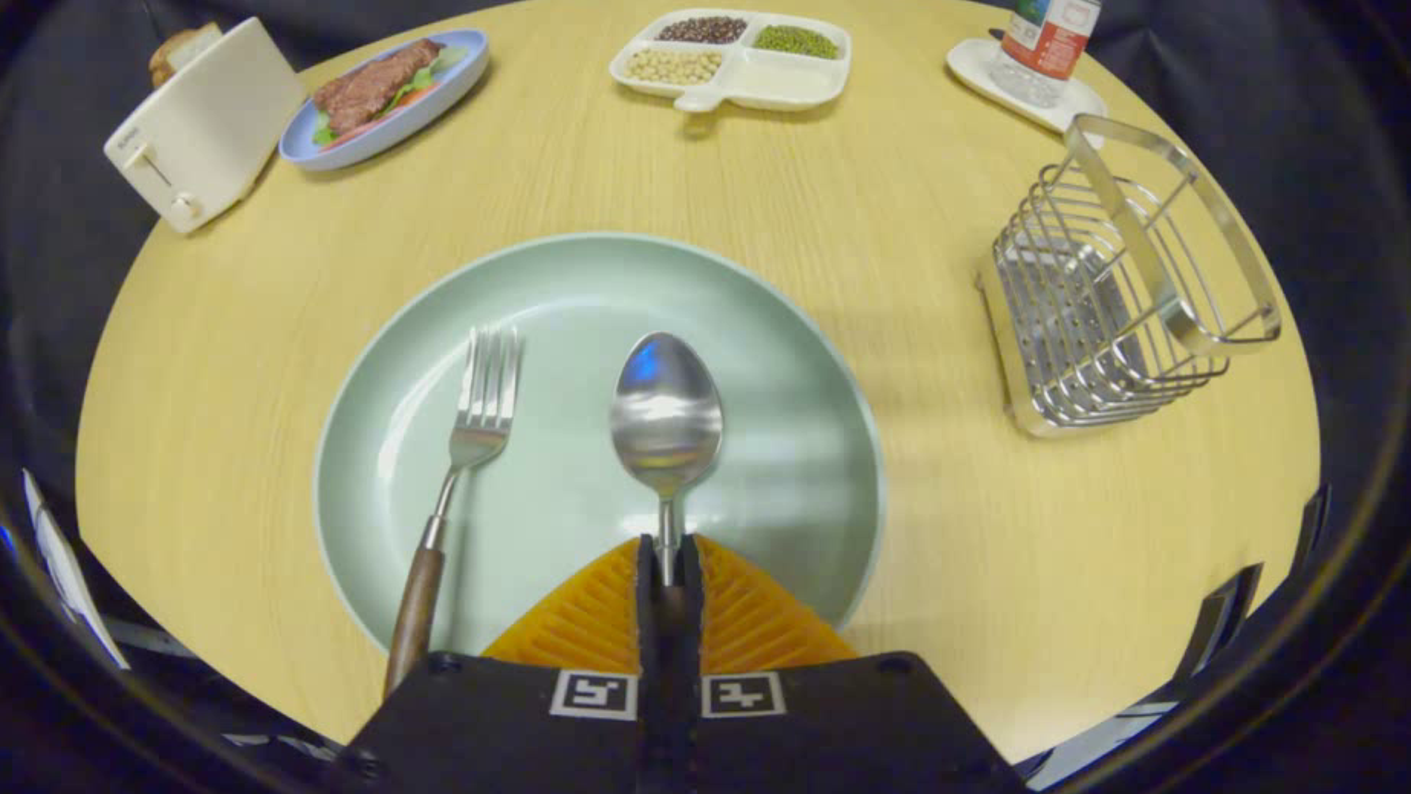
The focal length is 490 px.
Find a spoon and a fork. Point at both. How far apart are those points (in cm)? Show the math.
Spoon: at (662, 400), depth ≈ 15.9 cm
Fork: at (485, 404), depth ≈ 17.5 cm
Difference in the image plane ≈ 6.9 cm
Depth difference = 17.5 - 15.9 = 1.6 cm
Total distance = √(difference in the image plane² + depth difference²) = √(6.9² + 1.6²) = 7.1 cm
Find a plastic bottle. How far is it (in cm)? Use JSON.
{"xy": [1029, 55], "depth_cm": 23.3}
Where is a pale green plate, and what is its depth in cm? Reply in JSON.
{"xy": [587, 289], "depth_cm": 19.3}
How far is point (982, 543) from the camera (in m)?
0.143
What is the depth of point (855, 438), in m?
0.146
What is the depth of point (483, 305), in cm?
18.9
